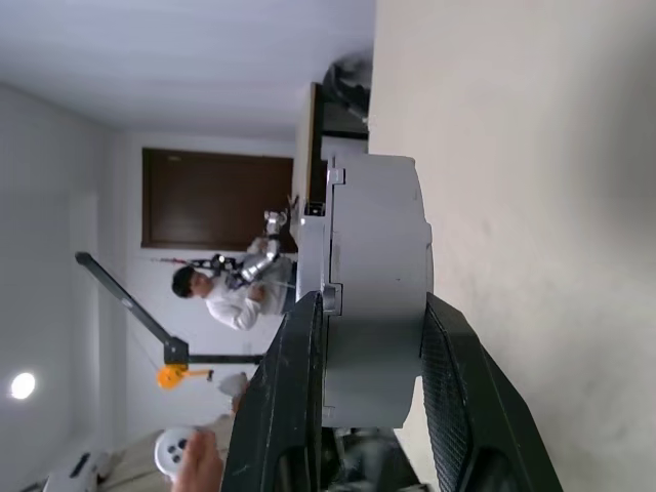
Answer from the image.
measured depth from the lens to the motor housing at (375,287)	91 mm.
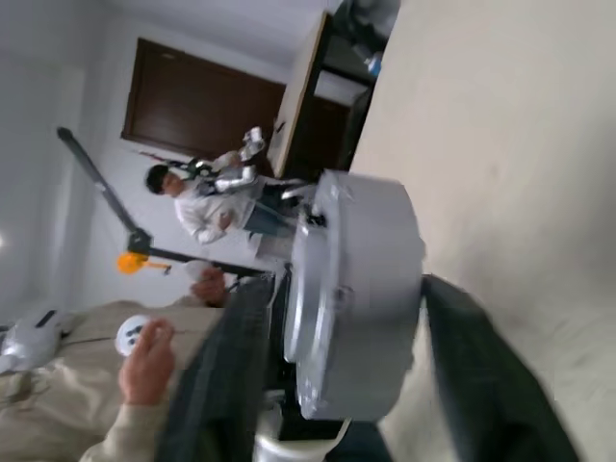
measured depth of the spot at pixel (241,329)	74 mm.
